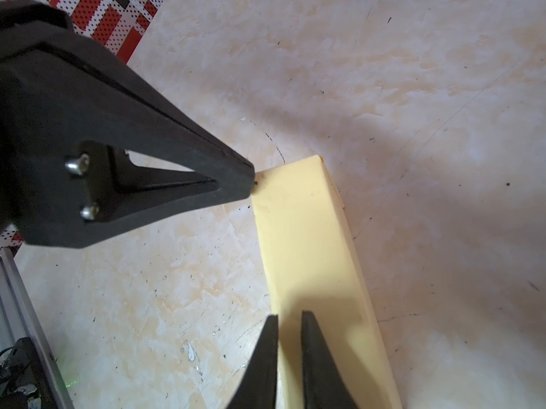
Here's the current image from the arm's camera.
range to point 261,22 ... 12 in.
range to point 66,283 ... 14 in.
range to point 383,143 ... 8 in.
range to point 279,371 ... 3 in.
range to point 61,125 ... 3 in.
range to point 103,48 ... 4 in.
